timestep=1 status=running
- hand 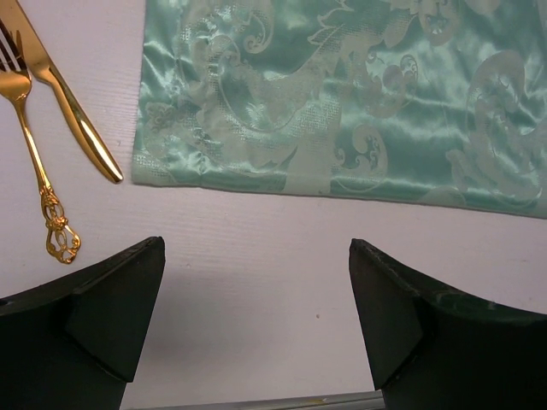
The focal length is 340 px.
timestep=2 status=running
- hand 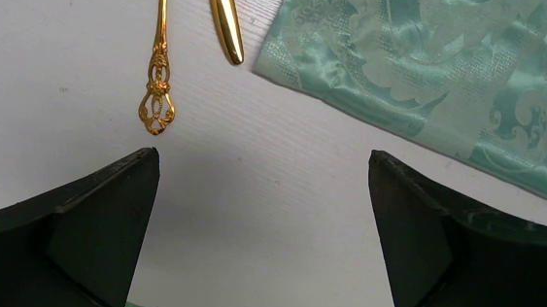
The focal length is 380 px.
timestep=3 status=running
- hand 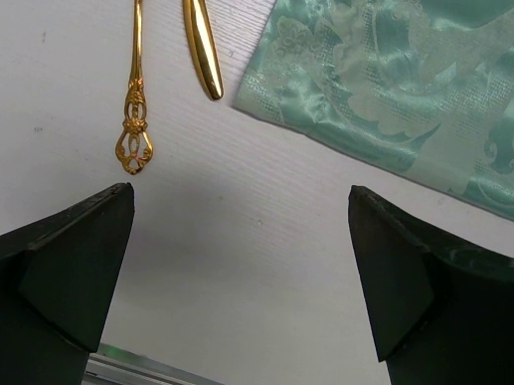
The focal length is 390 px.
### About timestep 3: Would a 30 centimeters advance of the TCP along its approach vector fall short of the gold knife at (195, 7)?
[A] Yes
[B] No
[B]

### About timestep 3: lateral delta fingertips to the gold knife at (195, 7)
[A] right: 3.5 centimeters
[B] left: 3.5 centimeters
[B]

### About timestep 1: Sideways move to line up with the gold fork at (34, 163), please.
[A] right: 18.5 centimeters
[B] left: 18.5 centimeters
[B]

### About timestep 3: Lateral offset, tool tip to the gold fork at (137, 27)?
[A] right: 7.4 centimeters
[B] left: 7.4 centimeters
[B]

